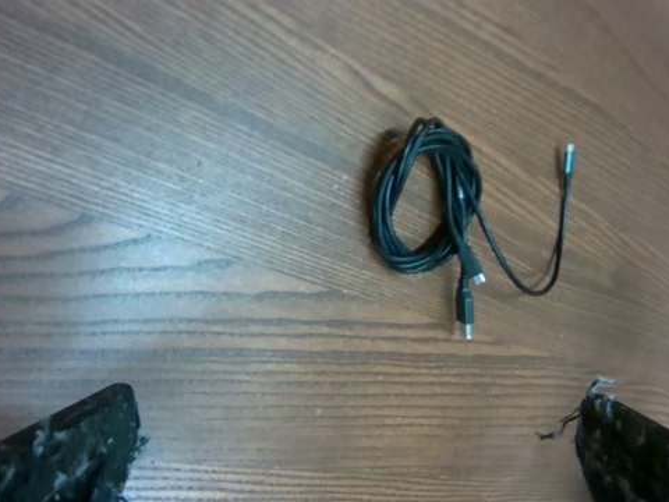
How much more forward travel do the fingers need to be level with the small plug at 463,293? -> Roughly 23.2 centimeters ahead of the tips.
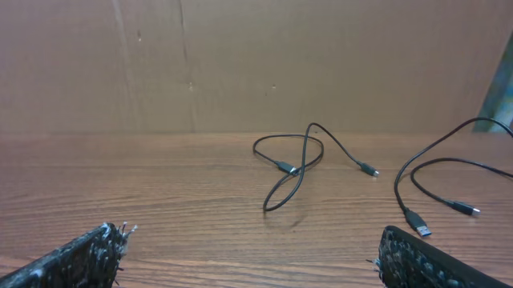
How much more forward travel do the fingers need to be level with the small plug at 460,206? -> Roughly 22.8 centimeters ahead of the tips.
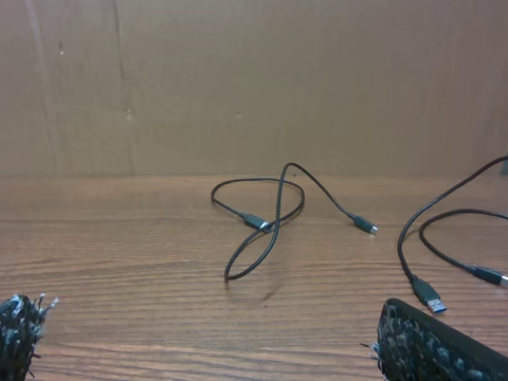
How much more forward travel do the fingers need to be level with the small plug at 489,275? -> Roughly 22.5 centimeters ahead of the tips.
